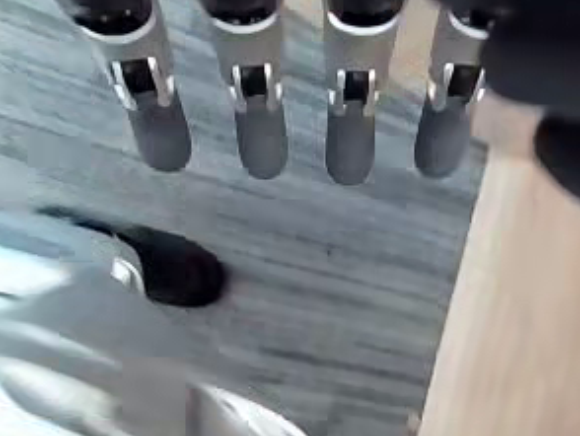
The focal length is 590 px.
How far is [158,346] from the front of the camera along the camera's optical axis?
18.6cm

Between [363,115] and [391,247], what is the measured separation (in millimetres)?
546

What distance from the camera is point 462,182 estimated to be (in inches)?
28.35

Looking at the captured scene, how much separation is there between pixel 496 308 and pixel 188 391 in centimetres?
55.3

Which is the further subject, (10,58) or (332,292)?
(332,292)

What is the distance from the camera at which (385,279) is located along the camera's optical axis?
69.4cm

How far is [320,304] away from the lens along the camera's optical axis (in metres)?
0.672

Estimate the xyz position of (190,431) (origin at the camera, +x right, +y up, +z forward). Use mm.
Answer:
(-25, -53, 147)

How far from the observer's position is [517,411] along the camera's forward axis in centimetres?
66.0

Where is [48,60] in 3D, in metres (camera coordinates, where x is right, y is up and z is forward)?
(-0.225, 0.146, 0.599)

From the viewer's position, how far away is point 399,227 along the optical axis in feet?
2.290

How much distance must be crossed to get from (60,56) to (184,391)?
0.516 meters

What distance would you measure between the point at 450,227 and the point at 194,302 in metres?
0.318

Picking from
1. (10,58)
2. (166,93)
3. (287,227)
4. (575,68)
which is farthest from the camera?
(287,227)

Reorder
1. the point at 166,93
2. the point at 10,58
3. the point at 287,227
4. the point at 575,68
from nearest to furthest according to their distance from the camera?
the point at 575,68 → the point at 166,93 → the point at 10,58 → the point at 287,227

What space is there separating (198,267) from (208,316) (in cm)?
5.8

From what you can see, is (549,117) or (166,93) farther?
(166,93)

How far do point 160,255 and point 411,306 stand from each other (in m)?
0.299

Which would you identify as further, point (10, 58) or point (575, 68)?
point (10, 58)

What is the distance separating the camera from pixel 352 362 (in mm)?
684

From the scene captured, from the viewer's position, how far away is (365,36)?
14.0 centimetres

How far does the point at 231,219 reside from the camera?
0.645m

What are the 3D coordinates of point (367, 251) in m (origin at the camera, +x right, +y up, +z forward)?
(0.091, -0.039, 0.688)
